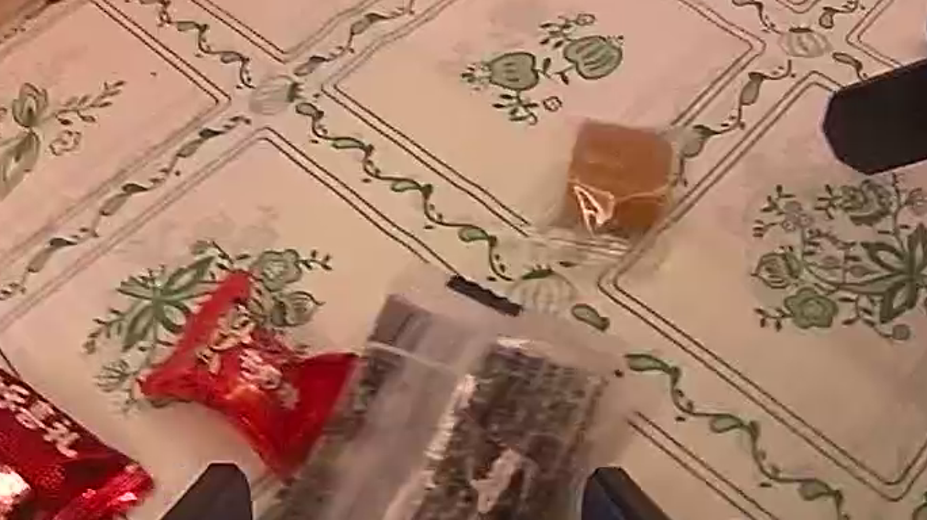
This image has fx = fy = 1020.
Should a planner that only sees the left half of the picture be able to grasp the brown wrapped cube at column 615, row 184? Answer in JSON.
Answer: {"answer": "no"}
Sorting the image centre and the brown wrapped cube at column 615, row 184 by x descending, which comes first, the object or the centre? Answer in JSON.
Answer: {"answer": "the object"}
